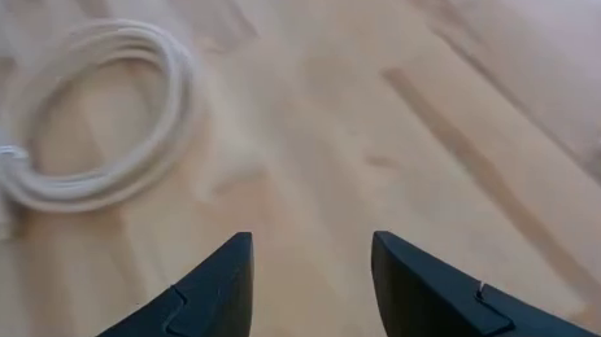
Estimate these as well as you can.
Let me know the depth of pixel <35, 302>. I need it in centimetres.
The estimated depth of pixel <35, 302> from the camera is 23.5 centimetres.
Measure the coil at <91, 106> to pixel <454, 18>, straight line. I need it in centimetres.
The Euclidean distance from the coil at <91, 106> to pixel <454, 18> measures 25.0 centimetres.
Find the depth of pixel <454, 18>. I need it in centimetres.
The z-distance from the camera to pixel <454, 18> is 26.1 centimetres.
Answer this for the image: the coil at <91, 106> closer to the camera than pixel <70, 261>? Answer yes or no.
No
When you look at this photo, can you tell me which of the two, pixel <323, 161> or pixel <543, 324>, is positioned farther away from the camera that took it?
Depth comparison of pixel <323, 161> and pixel <543, 324>: the farther is pixel <323, 161>.
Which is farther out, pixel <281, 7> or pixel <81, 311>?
For pixel <281, 7> versus pixel <81, 311>, the deeper object is pixel <281, 7>.
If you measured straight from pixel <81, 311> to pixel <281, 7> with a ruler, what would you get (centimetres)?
A string stretched from pixel <81, 311> to pixel <281, 7> would measure 23.3 centimetres.
